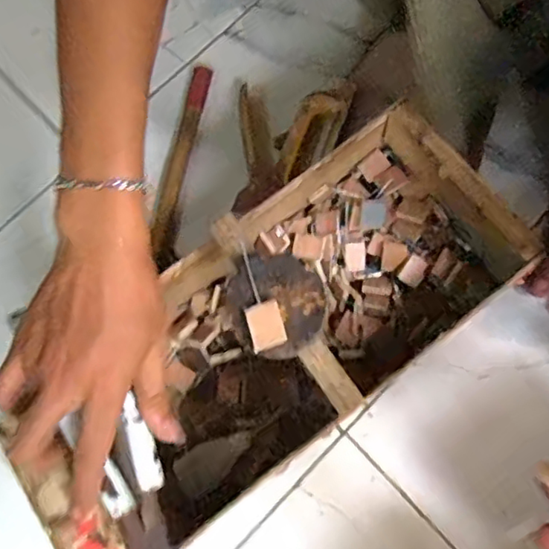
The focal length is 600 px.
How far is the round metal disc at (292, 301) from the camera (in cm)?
36.4
